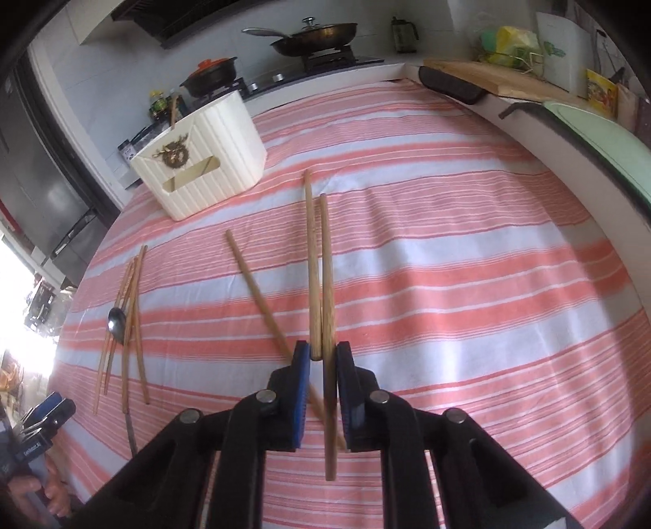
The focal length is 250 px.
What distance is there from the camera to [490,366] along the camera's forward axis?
115 mm

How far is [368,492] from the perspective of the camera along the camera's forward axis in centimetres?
9.4

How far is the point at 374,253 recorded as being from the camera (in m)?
0.19

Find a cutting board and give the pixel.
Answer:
[500,79]

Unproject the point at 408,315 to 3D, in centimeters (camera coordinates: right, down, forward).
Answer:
(5.5, 2.1, 14.9)

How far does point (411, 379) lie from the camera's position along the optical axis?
0.414 feet

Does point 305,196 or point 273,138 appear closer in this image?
point 305,196

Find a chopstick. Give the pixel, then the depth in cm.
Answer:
(327, 277), 17.5 cm

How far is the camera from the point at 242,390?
0.15 m

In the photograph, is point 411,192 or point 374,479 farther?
point 411,192

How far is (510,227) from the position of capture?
16.0cm

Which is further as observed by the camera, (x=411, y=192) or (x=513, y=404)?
(x=411, y=192)

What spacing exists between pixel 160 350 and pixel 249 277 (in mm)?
113

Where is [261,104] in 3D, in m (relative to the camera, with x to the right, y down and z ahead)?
(-0.166, -0.490, 0.553)

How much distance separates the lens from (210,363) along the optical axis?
6.76 inches

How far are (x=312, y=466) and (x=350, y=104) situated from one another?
560 millimetres

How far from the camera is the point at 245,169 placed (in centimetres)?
28.7

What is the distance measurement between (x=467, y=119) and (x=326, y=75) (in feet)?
1.45

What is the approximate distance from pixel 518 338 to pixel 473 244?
80 millimetres
